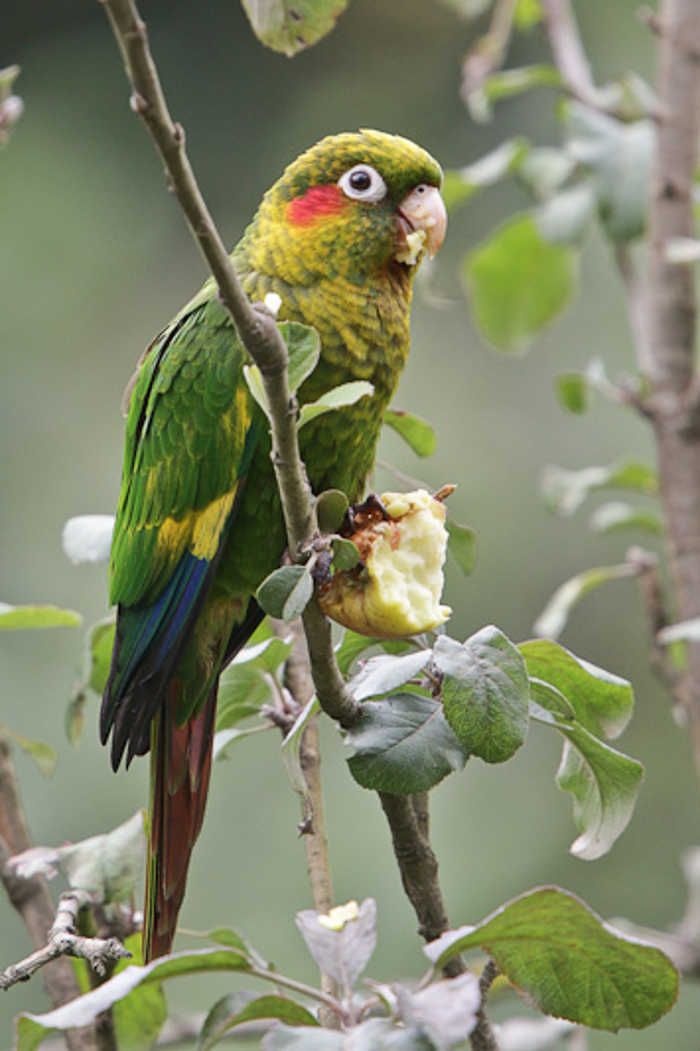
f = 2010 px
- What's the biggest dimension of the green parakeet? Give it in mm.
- 273mm
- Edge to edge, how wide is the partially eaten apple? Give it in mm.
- 42mm
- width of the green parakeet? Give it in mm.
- 76mm
